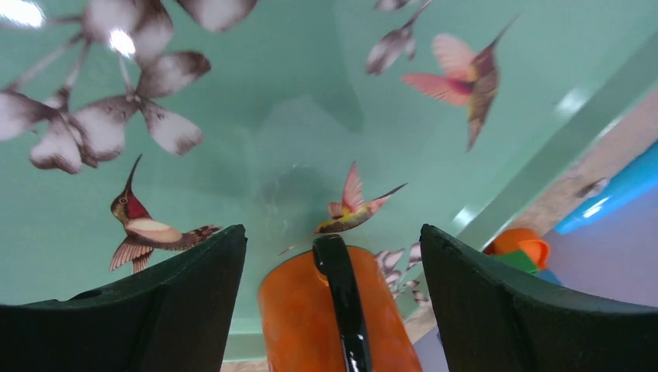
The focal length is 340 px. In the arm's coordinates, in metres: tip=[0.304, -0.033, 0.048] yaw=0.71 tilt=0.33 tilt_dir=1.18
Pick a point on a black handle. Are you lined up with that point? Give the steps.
Black handle: pixel (332, 260)
Going straight down, the gripper lands at: (310, 198)
Gap right in the picture ≈ 0.004 m
Gap up in the picture ≈ -0.019 m
Picture right, in the arm's axes = (cos(yaw), sin(yaw)) = (cos(0.71), sin(0.71)) = (0.758, 0.652)
Picture up, in the arm's axes = (-sin(yaw), cos(yaw)) = (-0.652, 0.758)
Move = gap right × picture right + gap up × picture up = 0.004 × (0.758, 0.652) + (-0.019) × (-0.652, 0.758) = (0.015, -0.012) m
Target = tip + move = (0.304, -0.033) + (0.015, -0.012) = (0.319, -0.045) m
Length of the move = √(0.015² + (-0.012)²) = 0.019 m
Lined up (within 0.02 m)? 0.019 < 0.02, so yes
